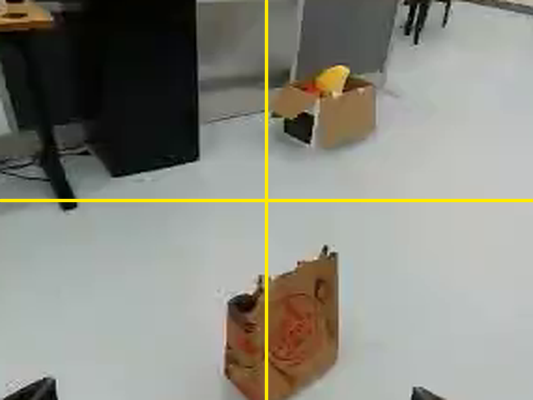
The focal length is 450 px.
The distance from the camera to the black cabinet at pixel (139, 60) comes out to 2.0 metres.
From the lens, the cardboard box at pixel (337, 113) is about 2.5 metres away.
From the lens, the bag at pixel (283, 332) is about 1.1 metres away.
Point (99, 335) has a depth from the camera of 1.3 metres.
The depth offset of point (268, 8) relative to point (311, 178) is 0.4 metres.
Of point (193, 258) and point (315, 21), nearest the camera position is point (193, 258).
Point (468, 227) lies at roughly 1.9 metres from the camera.
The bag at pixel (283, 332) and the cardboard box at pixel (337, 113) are 1.6 metres apart.
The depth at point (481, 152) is 2.7 metres.
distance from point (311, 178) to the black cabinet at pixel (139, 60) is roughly 0.9 metres
